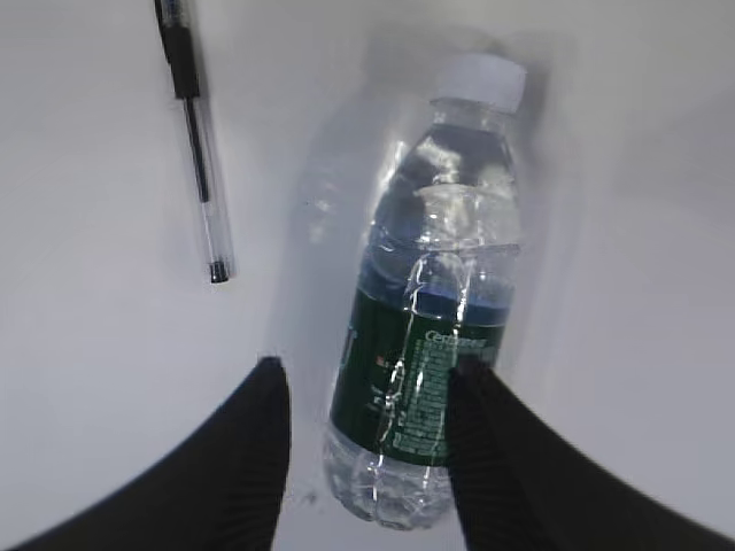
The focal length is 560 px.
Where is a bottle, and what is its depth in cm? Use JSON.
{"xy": [434, 284], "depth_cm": 19.6}
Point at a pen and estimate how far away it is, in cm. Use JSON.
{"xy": [169, 23], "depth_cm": 24.2}
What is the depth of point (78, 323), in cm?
27.5
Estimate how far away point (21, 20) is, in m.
0.257
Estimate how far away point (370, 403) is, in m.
0.205
